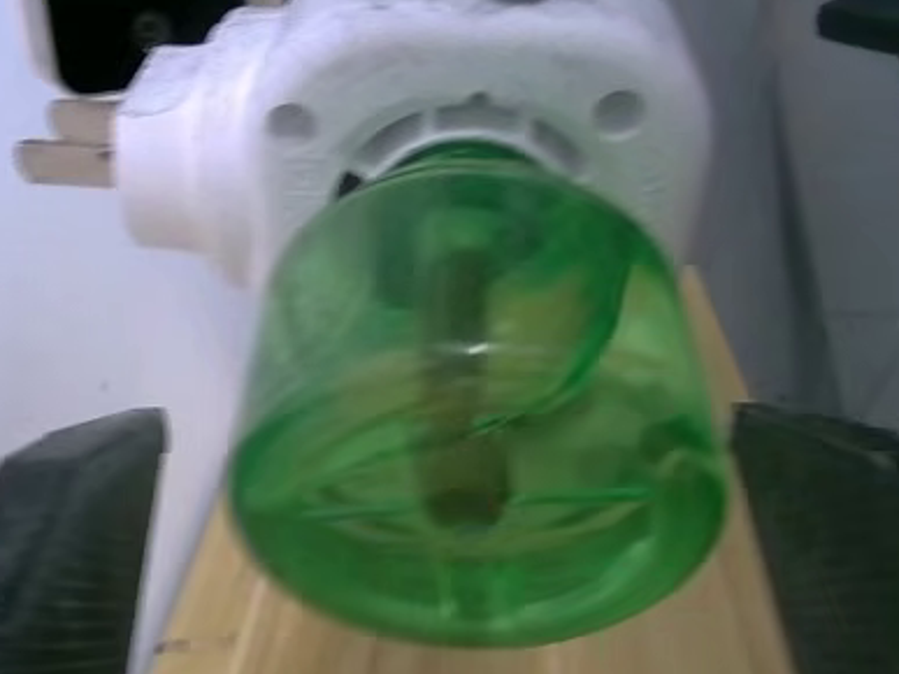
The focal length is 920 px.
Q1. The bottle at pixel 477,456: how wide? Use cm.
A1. 4.9 centimetres

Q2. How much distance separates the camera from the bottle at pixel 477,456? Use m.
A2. 0.090 metres

